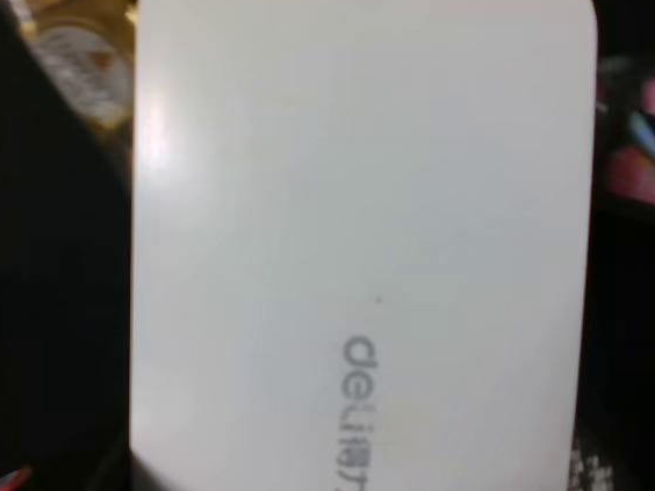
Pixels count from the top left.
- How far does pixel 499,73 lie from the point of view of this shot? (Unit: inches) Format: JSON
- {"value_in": 3.4}
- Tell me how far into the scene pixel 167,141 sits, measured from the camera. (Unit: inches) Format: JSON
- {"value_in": 3.4}
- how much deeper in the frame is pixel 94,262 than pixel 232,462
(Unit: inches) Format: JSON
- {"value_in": 7.2}
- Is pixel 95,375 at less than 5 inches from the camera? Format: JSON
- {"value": false}
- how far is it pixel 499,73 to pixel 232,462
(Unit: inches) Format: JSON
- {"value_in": 2.3}
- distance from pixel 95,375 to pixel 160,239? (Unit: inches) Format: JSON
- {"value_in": 8.3}
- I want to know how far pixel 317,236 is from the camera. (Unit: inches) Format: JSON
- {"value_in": 3.4}
